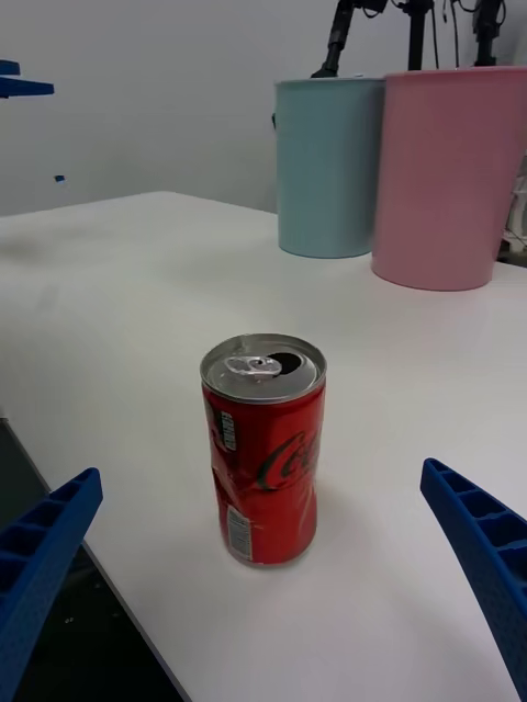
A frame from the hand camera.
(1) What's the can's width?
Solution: roughly 4.7 centimetres
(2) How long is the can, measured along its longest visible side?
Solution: Roughly 11.2 centimetres.
